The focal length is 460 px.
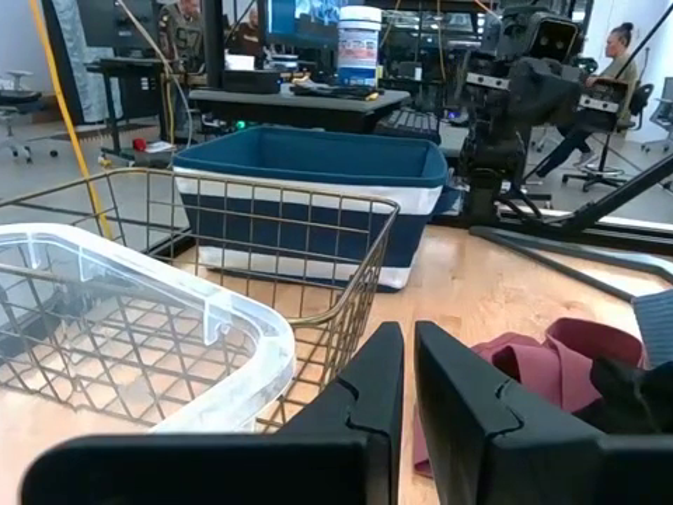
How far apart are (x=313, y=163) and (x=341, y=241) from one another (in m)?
0.272

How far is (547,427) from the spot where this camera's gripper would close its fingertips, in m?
0.053

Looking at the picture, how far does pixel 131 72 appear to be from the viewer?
445.5 cm

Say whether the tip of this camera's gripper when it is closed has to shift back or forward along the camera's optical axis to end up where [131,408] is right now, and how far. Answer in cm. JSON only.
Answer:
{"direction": "forward", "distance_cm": 21.6}

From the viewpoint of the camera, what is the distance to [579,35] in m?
0.484

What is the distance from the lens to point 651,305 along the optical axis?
315 mm

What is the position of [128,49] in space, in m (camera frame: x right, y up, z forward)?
(-1.999, 1.953, 4.482)

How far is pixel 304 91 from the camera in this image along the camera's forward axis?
1.141 m

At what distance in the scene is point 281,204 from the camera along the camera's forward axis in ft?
1.462

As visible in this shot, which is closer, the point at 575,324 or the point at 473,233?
the point at 575,324

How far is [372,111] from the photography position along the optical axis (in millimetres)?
1069

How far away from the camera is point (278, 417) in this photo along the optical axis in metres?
0.319

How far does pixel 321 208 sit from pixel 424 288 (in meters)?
0.156

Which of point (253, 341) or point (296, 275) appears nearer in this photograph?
point (253, 341)

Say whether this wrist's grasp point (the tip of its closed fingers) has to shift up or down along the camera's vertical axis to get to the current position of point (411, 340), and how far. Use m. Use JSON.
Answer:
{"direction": "down", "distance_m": 0.061}

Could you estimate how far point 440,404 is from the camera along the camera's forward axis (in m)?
0.082

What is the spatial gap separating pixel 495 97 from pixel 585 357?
0.303m

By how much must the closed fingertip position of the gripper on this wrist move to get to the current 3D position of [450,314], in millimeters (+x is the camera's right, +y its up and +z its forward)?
(102, -44, 353)

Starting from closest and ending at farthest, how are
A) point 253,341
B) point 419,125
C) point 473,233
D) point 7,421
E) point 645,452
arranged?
point 645,452
point 253,341
point 7,421
point 473,233
point 419,125

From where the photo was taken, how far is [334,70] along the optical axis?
1260mm

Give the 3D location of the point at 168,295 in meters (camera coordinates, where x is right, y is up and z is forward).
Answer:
(-0.068, -0.017, 0.189)

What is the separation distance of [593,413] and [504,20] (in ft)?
1.518

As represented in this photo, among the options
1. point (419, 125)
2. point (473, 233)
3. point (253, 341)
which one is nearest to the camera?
point (253, 341)

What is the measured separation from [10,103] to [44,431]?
235.96 inches

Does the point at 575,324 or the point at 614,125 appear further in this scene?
the point at 614,125

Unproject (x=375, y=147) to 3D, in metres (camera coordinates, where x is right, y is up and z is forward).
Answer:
(0.059, 0.157, 0.684)

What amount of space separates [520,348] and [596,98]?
34.9 centimetres
